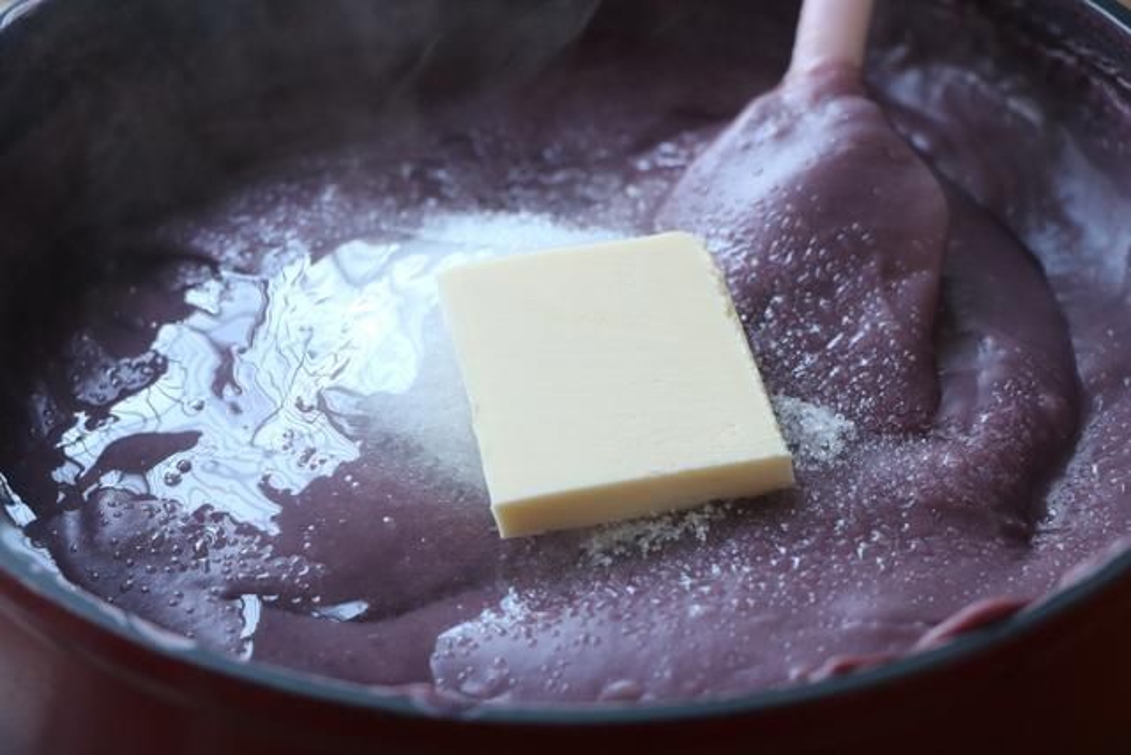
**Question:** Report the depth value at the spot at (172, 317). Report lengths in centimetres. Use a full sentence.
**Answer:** Seen from the camera, the spot at (172, 317) lies at a depth of 45.3 cm.

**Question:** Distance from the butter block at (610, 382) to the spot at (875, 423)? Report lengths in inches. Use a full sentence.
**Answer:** The 3D distance between the spot at (875, 423) and the butter block at (610, 382) comes to 2.2 in.

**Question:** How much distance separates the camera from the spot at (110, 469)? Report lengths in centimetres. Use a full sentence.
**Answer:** The depth of the spot at (110, 469) is 41.7 cm.

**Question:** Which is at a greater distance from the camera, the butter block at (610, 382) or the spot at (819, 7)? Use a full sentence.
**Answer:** Of the two, the butter block at (610, 382) and the spot at (819, 7), the farther is the spot at (819, 7).

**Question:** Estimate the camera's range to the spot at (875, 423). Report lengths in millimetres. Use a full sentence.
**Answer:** In this image, the depth of the spot at (875, 423) is roughly 420 mm.

